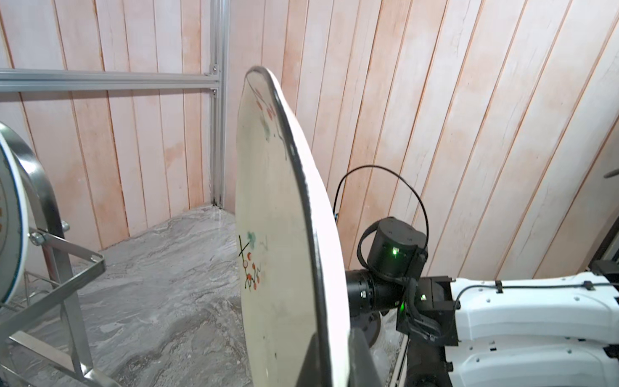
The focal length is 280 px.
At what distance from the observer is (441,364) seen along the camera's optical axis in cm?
37.9

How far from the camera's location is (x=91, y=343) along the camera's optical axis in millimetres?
540

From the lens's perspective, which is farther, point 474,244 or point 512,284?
point 474,244

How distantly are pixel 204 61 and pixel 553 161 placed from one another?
904mm

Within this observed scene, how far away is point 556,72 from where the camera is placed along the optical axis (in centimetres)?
49.2

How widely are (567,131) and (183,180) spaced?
3.241 feet

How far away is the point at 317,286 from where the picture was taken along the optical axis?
0.08 m

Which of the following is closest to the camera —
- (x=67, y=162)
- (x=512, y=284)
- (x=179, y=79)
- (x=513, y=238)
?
(x=512, y=284)

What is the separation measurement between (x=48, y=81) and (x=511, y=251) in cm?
100.5

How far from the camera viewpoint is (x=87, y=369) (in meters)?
0.35

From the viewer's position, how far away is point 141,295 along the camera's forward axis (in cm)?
63.9

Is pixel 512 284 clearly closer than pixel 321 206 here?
No

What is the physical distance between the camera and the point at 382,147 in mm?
708

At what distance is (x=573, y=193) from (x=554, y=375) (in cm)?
39.0

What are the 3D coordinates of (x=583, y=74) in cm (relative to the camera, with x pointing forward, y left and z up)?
(47.2, -51.1, 20.7)

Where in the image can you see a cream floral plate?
(278,252)

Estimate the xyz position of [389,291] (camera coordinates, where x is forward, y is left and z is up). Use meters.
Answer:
(0.387, -0.112, -0.128)

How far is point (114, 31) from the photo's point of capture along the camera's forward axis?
2.105 feet
